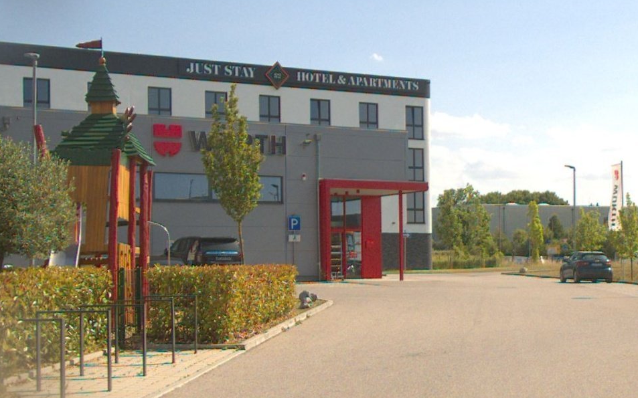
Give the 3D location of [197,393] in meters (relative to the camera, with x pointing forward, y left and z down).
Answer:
(11.23, 1.24, 1.91)

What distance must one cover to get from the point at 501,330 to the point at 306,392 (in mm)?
9065

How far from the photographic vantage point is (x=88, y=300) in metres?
15.1

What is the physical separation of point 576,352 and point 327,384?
5142 mm

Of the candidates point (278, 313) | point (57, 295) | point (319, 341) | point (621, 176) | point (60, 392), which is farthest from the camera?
point (621, 176)

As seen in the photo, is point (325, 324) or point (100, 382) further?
point (325, 324)

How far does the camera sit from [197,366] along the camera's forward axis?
13.6 metres

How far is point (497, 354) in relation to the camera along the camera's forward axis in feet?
49.8

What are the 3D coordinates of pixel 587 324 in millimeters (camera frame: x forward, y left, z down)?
(20770, -5253, 2345)

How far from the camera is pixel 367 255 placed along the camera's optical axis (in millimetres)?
54233

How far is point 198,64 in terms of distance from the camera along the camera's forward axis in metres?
78.2

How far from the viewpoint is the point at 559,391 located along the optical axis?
11.2 metres

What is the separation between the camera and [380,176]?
50360 millimetres

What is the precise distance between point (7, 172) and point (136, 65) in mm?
62770

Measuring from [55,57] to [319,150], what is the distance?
31.4 metres

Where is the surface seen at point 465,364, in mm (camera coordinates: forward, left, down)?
(13930, -1908, 2065)

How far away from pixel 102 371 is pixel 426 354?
456cm

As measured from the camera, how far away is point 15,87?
72.9 m

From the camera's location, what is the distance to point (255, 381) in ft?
40.6

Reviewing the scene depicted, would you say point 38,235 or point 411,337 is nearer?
point 38,235

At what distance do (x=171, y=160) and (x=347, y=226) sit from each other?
11170 mm

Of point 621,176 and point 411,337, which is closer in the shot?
point 411,337

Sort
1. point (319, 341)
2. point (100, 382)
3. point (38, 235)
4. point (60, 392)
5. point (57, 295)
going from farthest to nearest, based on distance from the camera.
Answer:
point (319, 341) → point (38, 235) → point (57, 295) → point (100, 382) → point (60, 392)
